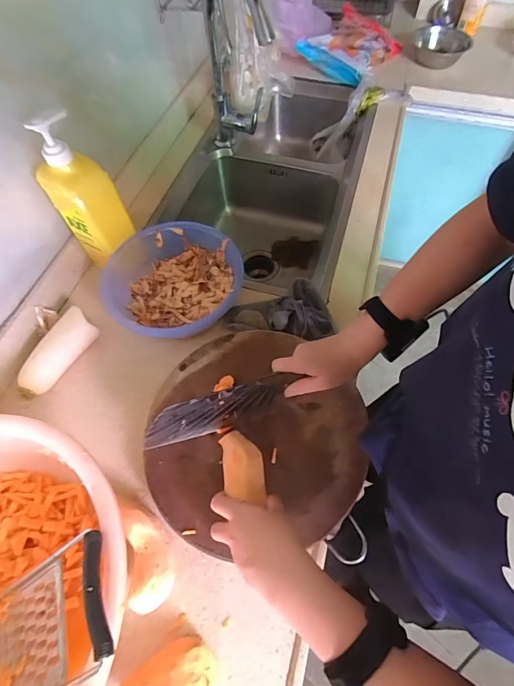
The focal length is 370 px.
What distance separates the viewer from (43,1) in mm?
655

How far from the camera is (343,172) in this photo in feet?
2.861

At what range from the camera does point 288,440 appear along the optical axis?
0.509 m

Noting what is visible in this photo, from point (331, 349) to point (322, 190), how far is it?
0.584m

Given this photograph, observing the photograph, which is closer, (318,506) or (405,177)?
(318,506)

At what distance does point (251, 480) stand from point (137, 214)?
2.179 ft

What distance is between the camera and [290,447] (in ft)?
1.656

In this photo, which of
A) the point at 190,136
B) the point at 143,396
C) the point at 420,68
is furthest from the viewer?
the point at 420,68

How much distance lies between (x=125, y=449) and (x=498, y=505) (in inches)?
18.89

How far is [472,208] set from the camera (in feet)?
1.158

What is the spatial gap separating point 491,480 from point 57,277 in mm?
680

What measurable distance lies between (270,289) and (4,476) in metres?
0.483

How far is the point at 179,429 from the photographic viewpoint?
18.90 inches

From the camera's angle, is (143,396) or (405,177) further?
(405,177)

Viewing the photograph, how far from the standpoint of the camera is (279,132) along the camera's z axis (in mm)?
1123

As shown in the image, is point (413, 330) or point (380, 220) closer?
point (413, 330)

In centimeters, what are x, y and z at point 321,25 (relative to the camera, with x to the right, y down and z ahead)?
(18.9, -93.3, 100.7)

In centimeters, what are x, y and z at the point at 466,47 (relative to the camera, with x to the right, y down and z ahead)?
(60.2, -85.0, 97.2)

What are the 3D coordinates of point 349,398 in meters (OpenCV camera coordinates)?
(0.133, 0.075, 0.527)

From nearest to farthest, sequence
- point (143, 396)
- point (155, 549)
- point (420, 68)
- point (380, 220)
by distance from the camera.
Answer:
point (155, 549), point (143, 396), point (380, 220), point (420, 68)

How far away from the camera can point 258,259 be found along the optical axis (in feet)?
3.271

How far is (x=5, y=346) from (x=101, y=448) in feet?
0.731

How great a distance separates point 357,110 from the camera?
3.109 feet
